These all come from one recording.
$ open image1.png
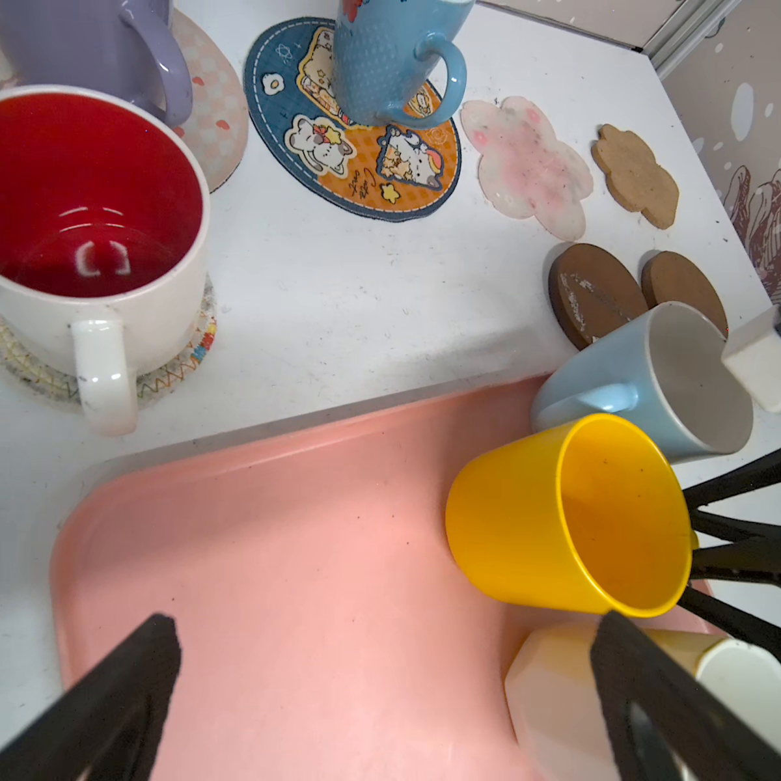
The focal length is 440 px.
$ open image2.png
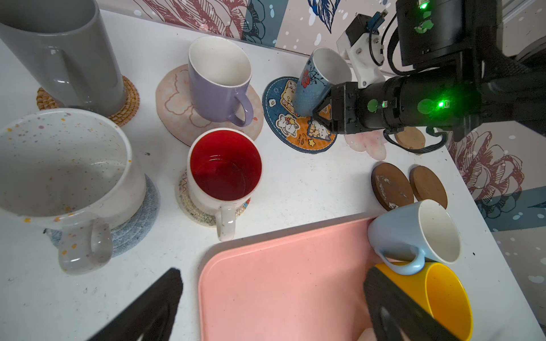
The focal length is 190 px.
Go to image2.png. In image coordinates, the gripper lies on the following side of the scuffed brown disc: left.
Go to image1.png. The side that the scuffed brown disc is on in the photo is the right.
